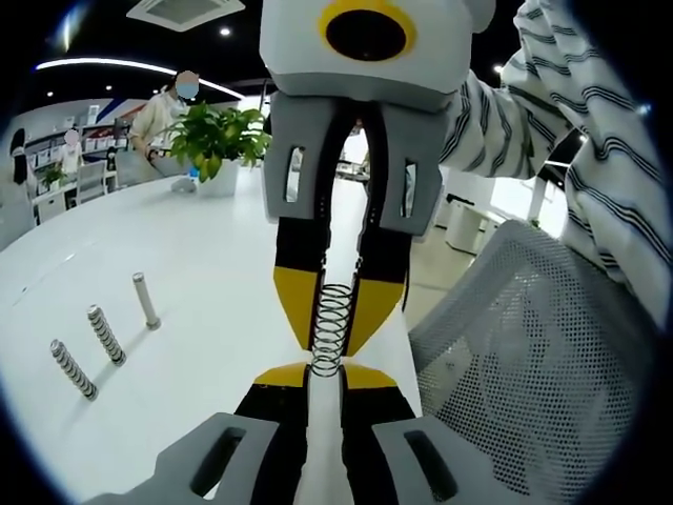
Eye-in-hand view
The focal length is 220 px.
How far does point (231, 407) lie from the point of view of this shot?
about 0.12 m
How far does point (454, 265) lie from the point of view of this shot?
about 2.59 m
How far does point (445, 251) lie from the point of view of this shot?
about 3.03 m
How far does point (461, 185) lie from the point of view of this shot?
about 3.73 m
